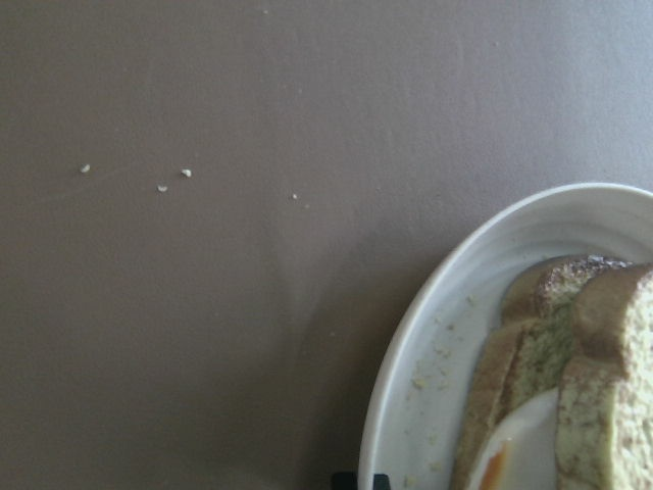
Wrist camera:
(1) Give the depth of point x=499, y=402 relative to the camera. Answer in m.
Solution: 0.154 metres
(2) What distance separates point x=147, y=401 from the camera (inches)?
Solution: 5.5 inches
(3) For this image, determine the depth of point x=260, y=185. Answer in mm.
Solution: 154 millimetres
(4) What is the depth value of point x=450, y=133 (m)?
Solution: 0.178 metres
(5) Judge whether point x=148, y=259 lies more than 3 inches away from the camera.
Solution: Yes
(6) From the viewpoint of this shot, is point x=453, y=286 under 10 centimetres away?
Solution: No
